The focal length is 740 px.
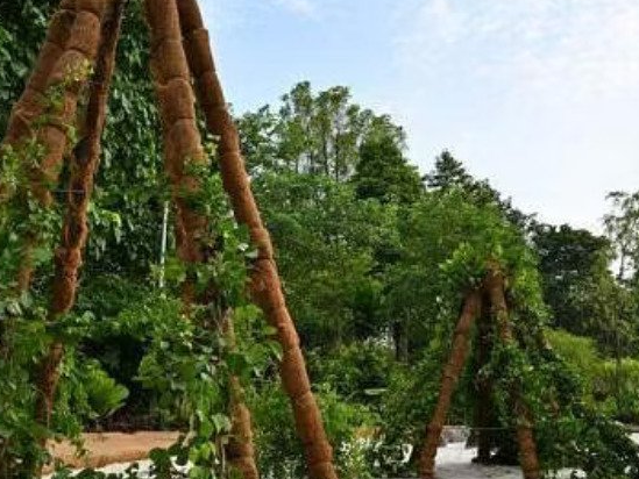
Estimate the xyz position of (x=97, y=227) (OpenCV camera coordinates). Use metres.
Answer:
(-2.39, -0.12, 7.88)

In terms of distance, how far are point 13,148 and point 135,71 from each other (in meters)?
6.19

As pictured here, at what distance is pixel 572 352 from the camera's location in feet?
74.5

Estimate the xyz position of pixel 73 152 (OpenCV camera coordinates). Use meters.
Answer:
(-1.18, -0.41, 3.54)

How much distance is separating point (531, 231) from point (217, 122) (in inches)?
1712

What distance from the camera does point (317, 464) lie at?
385cm

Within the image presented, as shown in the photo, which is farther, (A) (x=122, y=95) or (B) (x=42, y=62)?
(A) (x=122, y=95)

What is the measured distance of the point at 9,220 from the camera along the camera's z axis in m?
2.37

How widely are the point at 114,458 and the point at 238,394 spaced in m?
5.23

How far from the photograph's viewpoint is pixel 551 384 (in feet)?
23.7

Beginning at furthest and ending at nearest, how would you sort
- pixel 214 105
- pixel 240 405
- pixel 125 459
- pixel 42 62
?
pixel 125 459 > pixel 214 105 > pixel 42 62 > pixel 240 405

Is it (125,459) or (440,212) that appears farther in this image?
(440,212)

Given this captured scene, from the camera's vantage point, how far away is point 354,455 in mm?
4439

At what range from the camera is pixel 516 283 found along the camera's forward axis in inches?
305

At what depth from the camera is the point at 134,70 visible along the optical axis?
852 centimetres

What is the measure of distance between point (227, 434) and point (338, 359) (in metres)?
13.4

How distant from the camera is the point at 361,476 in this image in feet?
14.7

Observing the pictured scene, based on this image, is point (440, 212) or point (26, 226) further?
point (440, 212)

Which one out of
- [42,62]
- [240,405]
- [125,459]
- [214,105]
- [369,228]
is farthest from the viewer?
[369,228]

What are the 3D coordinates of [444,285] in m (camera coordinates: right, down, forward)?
(1.37, 0.52, 8.26)

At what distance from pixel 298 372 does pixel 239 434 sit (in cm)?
101

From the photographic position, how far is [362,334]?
89.6 ft

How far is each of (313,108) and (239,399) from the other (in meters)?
33.7
